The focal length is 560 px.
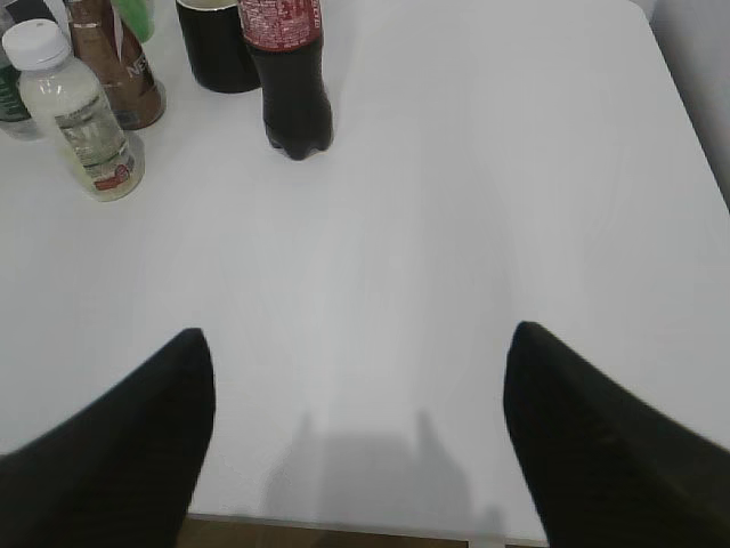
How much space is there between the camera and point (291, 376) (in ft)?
1.256

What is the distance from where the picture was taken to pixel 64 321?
0.420m

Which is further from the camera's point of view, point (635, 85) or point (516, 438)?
point (635, 85)

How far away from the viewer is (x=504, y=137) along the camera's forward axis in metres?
0.522

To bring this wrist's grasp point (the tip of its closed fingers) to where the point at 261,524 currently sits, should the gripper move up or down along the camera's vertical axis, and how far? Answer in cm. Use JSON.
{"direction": "down", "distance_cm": 13.2}

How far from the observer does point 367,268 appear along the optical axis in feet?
1.429

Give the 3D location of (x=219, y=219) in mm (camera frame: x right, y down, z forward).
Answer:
(-126, -29, 477)

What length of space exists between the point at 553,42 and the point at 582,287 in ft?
1.062

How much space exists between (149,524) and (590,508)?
68 mm

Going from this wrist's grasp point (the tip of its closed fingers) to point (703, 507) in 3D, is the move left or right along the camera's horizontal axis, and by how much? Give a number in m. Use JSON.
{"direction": "right", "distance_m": 0.037}

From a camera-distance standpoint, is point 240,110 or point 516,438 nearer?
point 516,438

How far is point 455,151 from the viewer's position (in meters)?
0.514

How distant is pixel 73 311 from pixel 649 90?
55.1 cm

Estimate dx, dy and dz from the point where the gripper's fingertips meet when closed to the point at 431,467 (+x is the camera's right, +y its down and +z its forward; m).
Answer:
(0.040, 0.104, 0.219)

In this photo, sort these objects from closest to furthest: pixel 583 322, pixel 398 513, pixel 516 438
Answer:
pixel 516 438, pixel 398 513, pixel 583 322

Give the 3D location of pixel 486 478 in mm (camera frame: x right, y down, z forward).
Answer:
(71, 134, 335)

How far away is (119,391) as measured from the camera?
9.2cm

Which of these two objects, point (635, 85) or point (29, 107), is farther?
point (635, 85)

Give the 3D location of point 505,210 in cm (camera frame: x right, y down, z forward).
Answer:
(11.5, -3.5, 46.5)

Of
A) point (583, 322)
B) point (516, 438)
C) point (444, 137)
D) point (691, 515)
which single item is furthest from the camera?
point (444, 137)

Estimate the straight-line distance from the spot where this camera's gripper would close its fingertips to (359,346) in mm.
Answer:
276

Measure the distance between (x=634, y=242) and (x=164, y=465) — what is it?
16.61 inches

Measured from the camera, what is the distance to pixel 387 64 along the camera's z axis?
606 millimetres

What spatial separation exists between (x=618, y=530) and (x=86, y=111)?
0.440 meters

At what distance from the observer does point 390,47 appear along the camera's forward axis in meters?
0.626

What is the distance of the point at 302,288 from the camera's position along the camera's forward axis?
1.405 feet

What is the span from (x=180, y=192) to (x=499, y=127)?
11.79 inches
